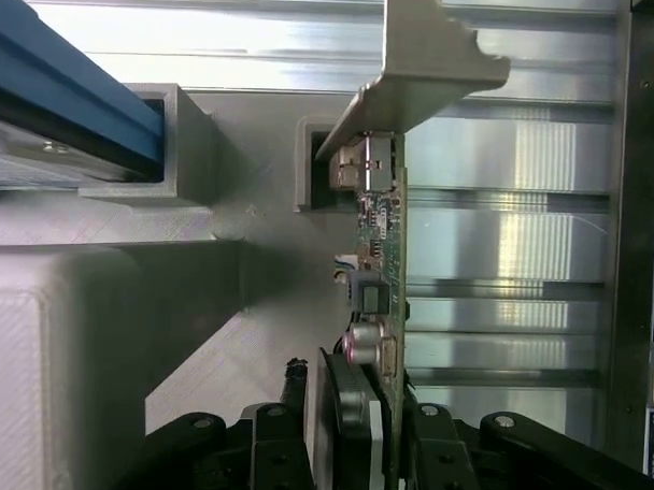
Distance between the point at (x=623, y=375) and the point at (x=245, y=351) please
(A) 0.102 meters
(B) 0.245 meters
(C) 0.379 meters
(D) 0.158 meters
(D) 0.158 meters
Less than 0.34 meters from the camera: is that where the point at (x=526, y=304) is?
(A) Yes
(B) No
(A) Yes
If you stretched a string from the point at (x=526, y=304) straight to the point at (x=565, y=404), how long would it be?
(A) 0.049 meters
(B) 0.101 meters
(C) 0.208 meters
(A) 0.049 meters
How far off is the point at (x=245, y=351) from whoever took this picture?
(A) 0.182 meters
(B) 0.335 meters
(A) 0.182 meters
